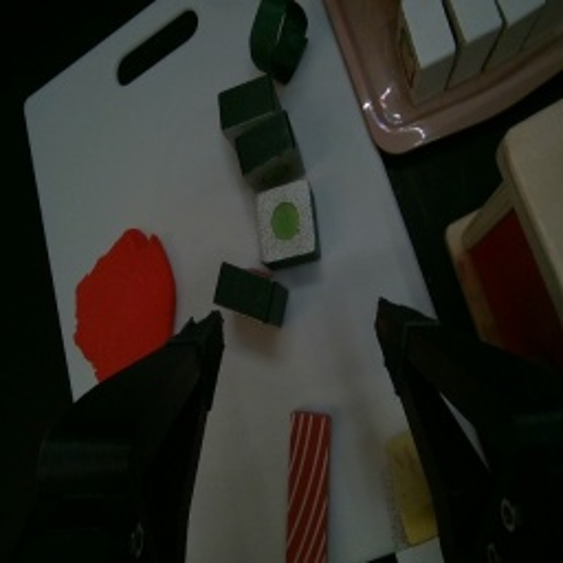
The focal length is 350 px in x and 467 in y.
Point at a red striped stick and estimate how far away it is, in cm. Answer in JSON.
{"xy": [306, 467], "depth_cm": 20.8}
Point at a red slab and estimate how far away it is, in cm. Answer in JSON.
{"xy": [124, 297], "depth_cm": 25.3}
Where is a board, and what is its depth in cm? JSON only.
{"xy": [155, 133], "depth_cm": 27.1}
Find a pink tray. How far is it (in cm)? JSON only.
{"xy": [418, 111], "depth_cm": 22.0}
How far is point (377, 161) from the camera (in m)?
0.226
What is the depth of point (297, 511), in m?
0.206
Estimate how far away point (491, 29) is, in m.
0.182
